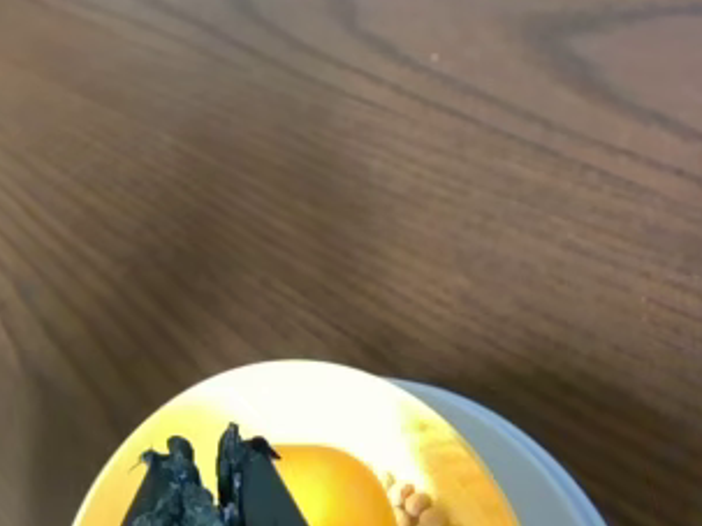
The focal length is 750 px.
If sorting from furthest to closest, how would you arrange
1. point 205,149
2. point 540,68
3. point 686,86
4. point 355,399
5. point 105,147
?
point 105,147, point 205,149, point 540,68, point 686,86, point 355,399

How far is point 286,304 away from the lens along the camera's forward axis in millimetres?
309

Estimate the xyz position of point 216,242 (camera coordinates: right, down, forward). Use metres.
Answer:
(-0.061, -0.009, 0.336)

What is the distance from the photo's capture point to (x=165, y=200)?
0.360 meters

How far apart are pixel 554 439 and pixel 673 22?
172 mm

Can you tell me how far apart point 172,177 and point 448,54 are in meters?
0.141

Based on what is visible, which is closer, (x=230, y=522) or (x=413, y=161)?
(x=230, y=522)

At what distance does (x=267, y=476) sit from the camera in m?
0.084

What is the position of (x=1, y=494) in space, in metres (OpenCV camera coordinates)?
(-0.151, 0.102, 0.306)

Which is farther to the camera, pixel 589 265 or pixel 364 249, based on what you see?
pixel 364 249

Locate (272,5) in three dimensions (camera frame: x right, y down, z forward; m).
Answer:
(-0.043, -0.140, 0.406)

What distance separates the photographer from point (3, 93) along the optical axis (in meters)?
0.457

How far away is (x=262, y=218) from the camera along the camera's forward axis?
13.17 inches

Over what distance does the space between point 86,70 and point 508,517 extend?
376mm

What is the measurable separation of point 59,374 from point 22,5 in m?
0.315

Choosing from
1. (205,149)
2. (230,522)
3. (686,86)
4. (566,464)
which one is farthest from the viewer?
(205,149)

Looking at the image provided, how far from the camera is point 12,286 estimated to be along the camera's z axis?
14.41 inches

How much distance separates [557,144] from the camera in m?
0.306

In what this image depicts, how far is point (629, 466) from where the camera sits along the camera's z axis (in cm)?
24.5

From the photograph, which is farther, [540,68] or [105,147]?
[105,147]

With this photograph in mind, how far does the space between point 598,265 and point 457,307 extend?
1.90 inches

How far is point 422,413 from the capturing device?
179 millimetres

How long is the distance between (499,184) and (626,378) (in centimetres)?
8.7
